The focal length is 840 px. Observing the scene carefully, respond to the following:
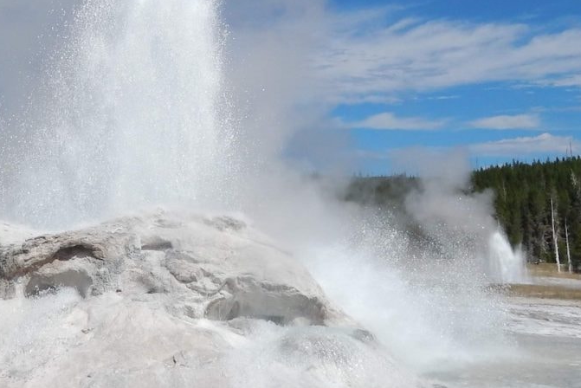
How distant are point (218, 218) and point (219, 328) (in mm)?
2318

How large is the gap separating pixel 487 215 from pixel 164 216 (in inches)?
2153

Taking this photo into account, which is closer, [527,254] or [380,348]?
[380,348]

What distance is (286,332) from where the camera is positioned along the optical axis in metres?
14.4

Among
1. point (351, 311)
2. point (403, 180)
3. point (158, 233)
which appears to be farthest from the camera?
point (403, 180)

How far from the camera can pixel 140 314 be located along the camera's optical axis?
43.7 feet

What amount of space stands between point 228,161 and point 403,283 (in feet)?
16.8

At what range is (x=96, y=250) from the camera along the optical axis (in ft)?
46.4

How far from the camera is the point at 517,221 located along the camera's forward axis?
84513mm

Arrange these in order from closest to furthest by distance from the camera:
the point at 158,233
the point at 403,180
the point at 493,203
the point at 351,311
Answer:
1. the point at 158,233
2. the point at 351,311
3. the point at 403,180
4. the point at 493,203

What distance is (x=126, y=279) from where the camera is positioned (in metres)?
13.9

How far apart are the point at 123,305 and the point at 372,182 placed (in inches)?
2262

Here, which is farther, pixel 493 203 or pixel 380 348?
pixel 493 203

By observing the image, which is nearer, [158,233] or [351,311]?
[158,233]

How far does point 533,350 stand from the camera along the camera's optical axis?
19.8m

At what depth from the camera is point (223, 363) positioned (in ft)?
41.8

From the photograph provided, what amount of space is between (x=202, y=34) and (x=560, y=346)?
10.7 m

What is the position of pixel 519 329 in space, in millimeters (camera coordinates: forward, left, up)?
(24034, -5866, -3464)

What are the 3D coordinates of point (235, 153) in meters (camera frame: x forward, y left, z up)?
(18.47, 1.22, 0.89)

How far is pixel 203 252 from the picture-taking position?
14.5 meters

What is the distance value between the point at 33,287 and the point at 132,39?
6.32m

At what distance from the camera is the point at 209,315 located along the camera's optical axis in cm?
1439

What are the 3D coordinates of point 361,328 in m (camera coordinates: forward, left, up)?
(14.99, -1.13, -2.24)
